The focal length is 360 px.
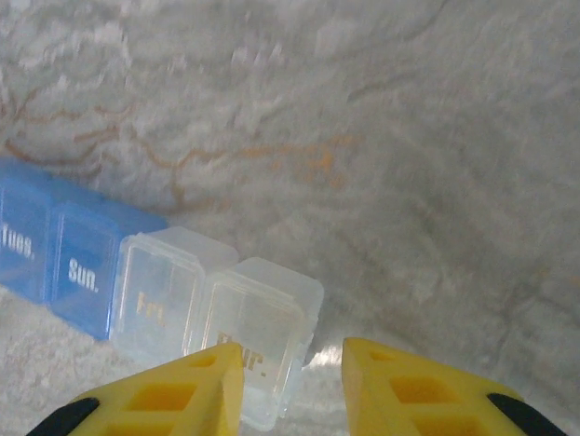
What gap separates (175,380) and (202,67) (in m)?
0.087

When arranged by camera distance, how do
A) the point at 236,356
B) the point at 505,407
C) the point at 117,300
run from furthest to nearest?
the point at 117,300 → the point at 236,356 → the point at 505,407

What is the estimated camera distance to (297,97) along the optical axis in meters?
0.101

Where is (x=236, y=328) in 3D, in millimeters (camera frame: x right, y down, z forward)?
(-14, 30, 97)

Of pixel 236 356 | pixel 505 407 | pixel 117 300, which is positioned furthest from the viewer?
pixel 117 300

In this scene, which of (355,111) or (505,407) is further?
(355,111)

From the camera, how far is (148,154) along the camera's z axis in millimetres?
123

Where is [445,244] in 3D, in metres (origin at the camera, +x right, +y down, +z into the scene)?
(0.040, 0.007, 0.093)

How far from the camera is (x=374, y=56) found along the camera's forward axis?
0.092 meters

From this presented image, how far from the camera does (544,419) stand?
5.6cm

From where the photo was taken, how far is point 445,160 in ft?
0.295

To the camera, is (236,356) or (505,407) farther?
(236,356)

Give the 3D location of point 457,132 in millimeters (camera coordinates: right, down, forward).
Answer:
(41, -21, 88)

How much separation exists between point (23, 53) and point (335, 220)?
0.135 metres

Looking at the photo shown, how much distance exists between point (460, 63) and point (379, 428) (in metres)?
0.080

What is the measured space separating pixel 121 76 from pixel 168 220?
2.00 inches

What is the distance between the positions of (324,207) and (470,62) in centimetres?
5.0

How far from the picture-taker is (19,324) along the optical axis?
0.540 ft

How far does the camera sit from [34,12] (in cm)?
13.2

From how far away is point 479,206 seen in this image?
0.089 meters

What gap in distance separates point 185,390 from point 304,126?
2.82 inches

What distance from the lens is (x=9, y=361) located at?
0.172 m
